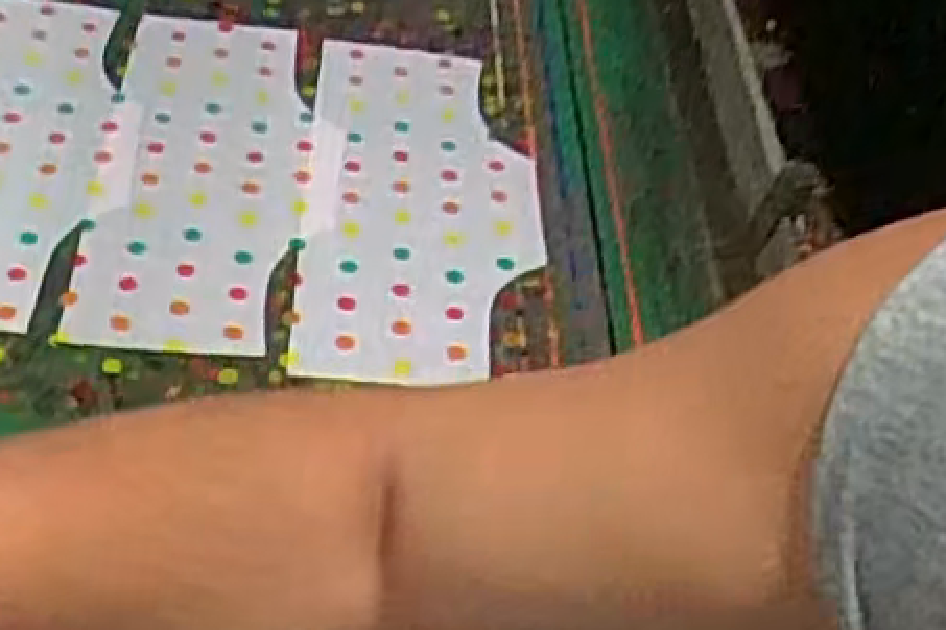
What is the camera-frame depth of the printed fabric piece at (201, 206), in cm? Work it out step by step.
Opposite edges: (244, 25), (159, 351)
True size parallel to the image plane ≈ 19.1 cm
Size in pixels = √((244 − 159)² + (351 − 25)²) = 337 px
Focal length ≈ 1300 px
Depth = focal length × true size ÷ size in pixels = 1300 × 19.1 ÷ 337 = 73.7 cm
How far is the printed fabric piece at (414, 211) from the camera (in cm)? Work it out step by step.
Opposite edges: (410, 48), (410, 385)
True size parallel to the image plane ≈ 19.0 cm
Size in pixels = 385 − 48 = 337 px
Depth = focal length × true size ÷ size in pixels = 1300 × 19.0 ÷ 337 = 73.3 cm
